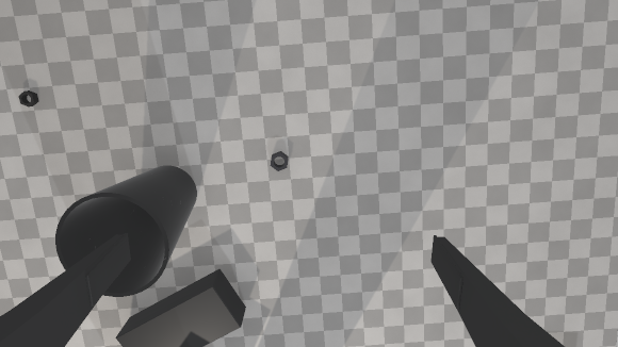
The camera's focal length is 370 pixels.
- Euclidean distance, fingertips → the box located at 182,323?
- about 28.8 centimetres
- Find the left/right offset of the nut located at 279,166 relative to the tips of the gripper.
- left by 1.8 centimetres
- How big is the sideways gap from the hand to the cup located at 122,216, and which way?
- left by 15.6 centimetres
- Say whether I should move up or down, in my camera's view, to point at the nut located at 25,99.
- up
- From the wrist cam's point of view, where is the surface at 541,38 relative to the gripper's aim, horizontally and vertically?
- right by 22.5 centimetres / up by 7.3 centimetres
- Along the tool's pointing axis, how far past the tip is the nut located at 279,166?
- about 21.7 centimetres
